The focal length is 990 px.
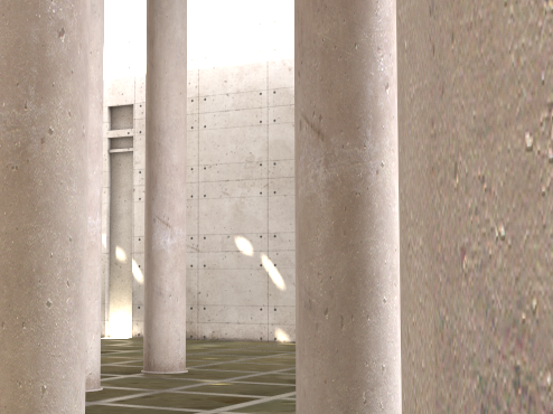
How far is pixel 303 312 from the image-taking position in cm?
747

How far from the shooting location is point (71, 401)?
5.75 meters

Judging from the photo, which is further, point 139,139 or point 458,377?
point 139,139

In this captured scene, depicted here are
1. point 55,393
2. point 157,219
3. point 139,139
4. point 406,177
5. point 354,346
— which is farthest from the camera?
point 139,139

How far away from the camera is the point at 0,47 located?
5700 mm

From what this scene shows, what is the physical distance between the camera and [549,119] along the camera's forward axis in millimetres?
1156

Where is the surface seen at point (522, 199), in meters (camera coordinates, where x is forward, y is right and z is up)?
(1.18, 0.28, 0.01)

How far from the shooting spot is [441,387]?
4.19 ft

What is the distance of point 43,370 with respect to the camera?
562 centimetres

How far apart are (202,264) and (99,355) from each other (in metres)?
14.4

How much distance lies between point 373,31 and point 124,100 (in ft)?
80.8

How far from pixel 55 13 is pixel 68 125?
0.67 m

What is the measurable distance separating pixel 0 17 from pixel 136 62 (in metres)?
26.0

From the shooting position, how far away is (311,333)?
7385mm

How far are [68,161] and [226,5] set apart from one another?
2491cm

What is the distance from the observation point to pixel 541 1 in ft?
3.84

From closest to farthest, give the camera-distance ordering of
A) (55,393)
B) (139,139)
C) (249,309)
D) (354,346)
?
(55,393) < (354,346) < (249,309) < (139,139)

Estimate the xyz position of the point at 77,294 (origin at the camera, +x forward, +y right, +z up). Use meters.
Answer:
(5.85, -1.18, -0.52)

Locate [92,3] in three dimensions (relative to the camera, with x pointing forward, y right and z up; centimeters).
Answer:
(1556, -292, 322)

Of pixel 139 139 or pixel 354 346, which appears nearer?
pixel 354 346

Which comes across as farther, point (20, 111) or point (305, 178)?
point (305, 178)

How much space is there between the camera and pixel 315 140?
747 centimetres

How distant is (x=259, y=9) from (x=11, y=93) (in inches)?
963
